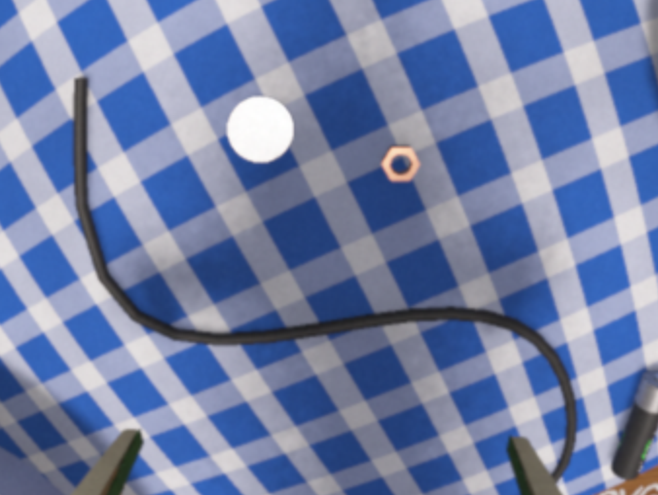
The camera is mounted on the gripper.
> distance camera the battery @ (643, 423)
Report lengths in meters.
0.186 meters, roughly.
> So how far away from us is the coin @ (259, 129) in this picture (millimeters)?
158 millimeters from the camera.
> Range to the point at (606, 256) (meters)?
The point at (606, 256) sits about 0.173 meters away.
